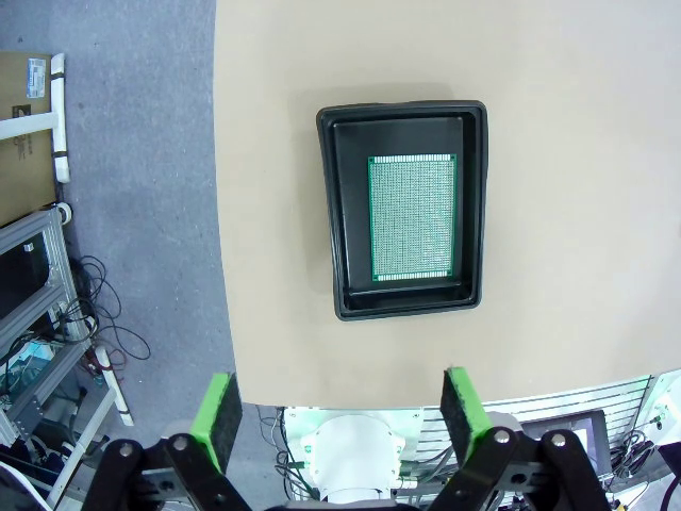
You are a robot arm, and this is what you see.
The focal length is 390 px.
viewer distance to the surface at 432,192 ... 33.9 centimeters.
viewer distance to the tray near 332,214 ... 31.2 centimeters.
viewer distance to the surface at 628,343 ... 41.7 centimeters.
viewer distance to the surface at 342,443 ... 57.5 centimeters.
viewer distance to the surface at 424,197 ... 34.1 centimeters.
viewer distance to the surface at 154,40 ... 101.6 centimeters.
